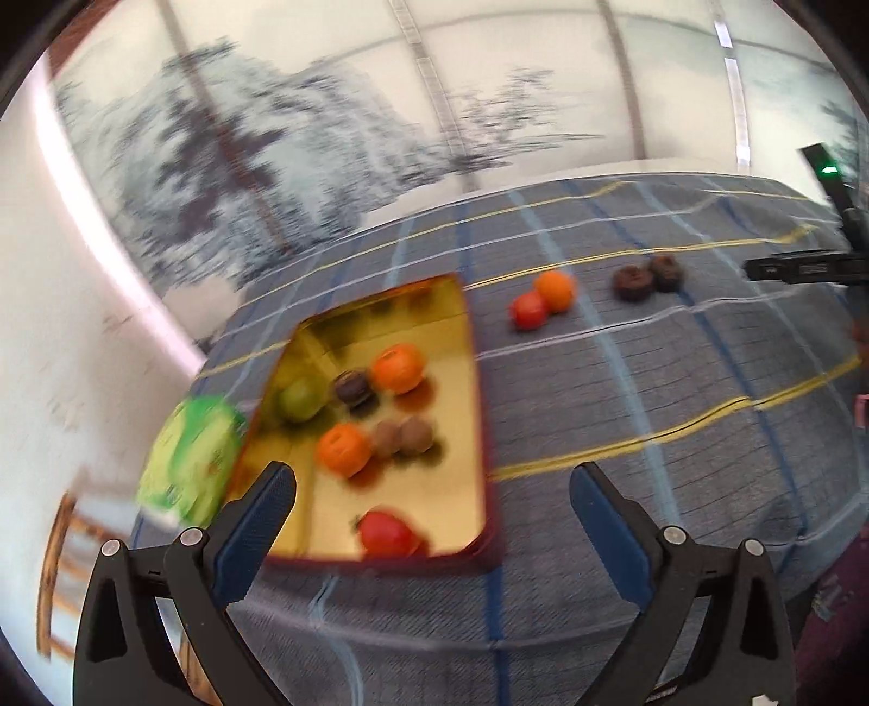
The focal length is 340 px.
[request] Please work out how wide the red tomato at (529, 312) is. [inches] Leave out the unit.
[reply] 1.2
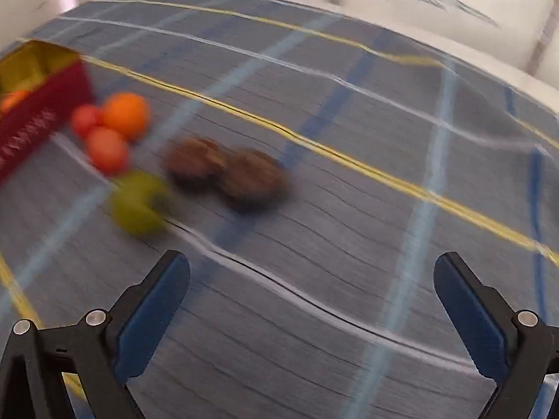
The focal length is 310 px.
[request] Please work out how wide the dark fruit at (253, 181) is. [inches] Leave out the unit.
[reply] 1.5
